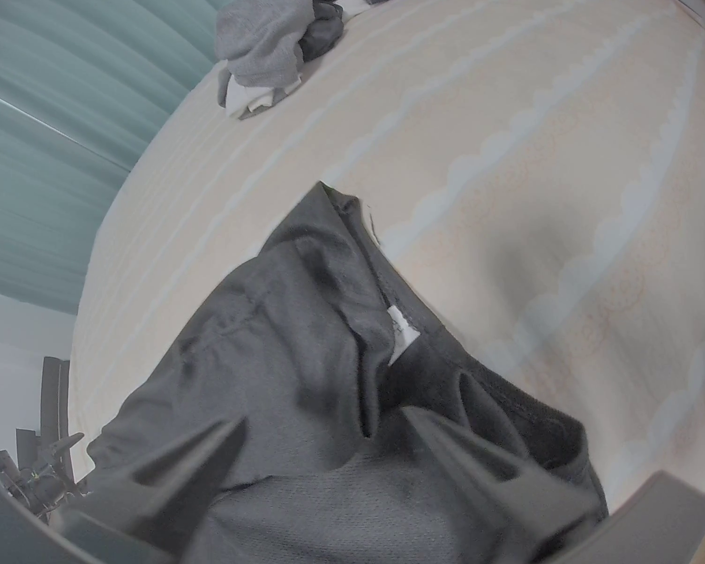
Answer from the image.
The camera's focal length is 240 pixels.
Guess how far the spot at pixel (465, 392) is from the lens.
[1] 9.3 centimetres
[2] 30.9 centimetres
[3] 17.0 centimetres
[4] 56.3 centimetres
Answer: 1
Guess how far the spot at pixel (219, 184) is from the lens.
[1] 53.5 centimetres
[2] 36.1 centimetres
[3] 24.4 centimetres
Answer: 3
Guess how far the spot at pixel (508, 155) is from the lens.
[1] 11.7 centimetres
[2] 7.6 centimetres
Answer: 1
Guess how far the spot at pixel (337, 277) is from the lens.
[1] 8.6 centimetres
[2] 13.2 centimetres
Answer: 2
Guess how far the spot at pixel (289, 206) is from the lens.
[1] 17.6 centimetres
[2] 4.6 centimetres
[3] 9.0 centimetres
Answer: 1
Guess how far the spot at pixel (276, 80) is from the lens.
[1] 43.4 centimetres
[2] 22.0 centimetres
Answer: 2
